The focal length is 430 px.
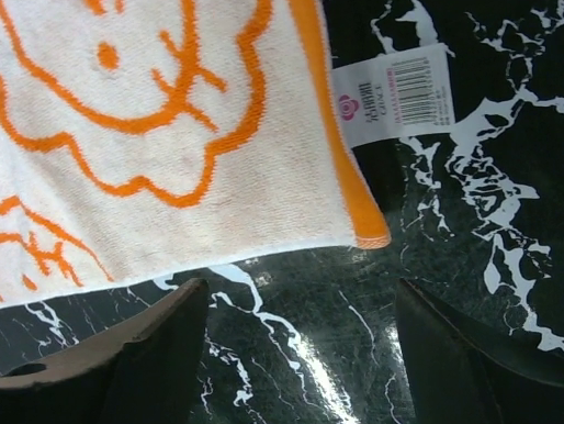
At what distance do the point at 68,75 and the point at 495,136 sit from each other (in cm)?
18.1

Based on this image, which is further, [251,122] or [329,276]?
[329,276]

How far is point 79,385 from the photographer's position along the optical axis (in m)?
0.065

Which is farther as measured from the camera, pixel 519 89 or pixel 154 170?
pixel 154 170

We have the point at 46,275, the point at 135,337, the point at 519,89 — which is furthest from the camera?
the point at 46,275

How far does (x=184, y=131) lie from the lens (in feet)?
0.635

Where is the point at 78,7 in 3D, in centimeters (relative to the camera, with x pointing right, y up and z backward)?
(-8.3, 8.3, -18.2)

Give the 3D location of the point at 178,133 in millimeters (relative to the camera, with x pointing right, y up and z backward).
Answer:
(-46, 35, -195)

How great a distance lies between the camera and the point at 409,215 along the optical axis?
0.178 metres

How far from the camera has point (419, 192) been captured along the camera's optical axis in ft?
0.564

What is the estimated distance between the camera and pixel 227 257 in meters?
0.220

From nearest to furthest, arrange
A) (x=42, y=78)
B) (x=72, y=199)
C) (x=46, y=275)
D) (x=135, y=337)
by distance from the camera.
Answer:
(x=135, y=337), (x=42, y=78), (x=72, y=199), (x=46, y=275)

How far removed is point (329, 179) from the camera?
0.576 ft

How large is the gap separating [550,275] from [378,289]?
0.074m

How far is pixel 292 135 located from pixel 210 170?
0.043m

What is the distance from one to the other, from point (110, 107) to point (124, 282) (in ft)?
0.347

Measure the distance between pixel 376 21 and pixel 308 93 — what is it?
1.36 inches

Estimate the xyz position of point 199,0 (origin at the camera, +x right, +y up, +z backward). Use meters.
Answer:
(-0.030, 0.078, -0.164)

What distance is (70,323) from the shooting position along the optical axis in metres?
0.308

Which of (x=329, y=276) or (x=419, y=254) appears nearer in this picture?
(x=419, y=254)

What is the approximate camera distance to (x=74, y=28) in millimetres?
187

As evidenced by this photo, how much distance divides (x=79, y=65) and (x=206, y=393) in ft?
0.718

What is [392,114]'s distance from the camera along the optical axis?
161mm
